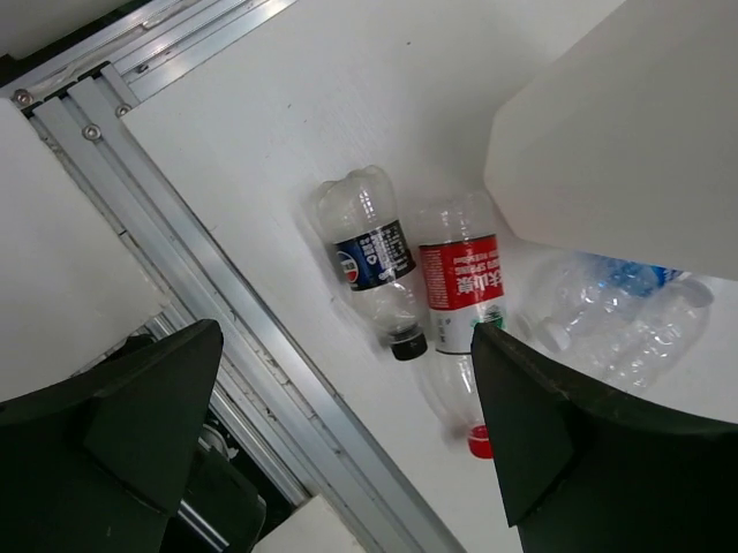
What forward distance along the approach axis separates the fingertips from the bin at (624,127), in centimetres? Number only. 12.5
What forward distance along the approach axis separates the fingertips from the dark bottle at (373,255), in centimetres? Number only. 14.9
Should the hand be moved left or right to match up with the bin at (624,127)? right
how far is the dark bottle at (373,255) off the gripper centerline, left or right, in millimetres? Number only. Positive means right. +14
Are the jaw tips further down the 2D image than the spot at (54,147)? yes
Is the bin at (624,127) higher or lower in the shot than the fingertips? higher
